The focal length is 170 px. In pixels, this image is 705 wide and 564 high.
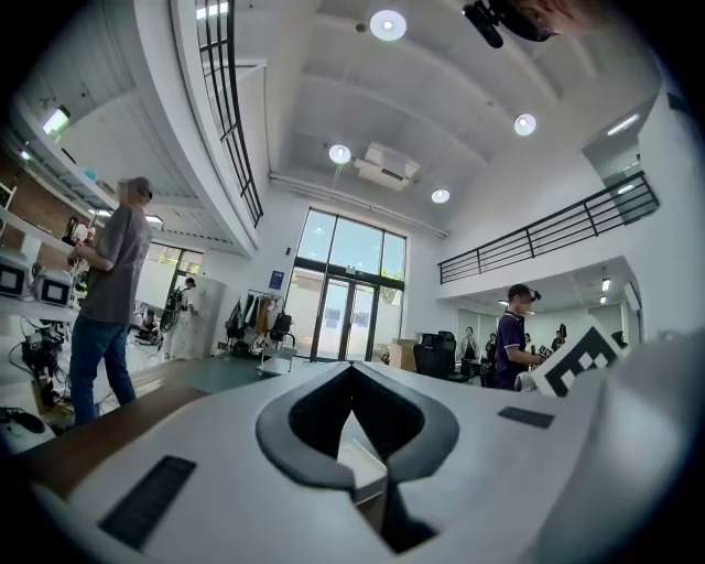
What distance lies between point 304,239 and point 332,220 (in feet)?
3.736

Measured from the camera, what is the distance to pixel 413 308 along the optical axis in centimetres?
505.2

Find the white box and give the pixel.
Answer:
(359, 464)

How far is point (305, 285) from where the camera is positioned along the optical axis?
4518 millimetres

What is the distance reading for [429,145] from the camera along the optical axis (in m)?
3.751

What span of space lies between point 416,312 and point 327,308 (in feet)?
9.256

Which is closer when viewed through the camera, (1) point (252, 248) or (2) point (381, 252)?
(1) point (252, 248)

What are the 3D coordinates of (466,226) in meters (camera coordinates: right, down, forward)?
(3.843, -1.761, 4.749)

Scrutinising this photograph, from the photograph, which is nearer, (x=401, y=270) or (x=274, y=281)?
(x=274, y=281)

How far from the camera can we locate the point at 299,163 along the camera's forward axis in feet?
15.409

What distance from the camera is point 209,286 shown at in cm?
307.5

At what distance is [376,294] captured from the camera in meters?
5.070

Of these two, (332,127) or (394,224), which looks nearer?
(332,127)

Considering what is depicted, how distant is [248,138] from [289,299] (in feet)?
12.729

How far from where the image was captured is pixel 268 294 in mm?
3679

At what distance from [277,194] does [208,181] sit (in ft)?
10.859

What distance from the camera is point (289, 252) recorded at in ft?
13.916

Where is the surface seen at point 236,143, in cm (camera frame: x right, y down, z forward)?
(-190.0, -223.4, 193.1)
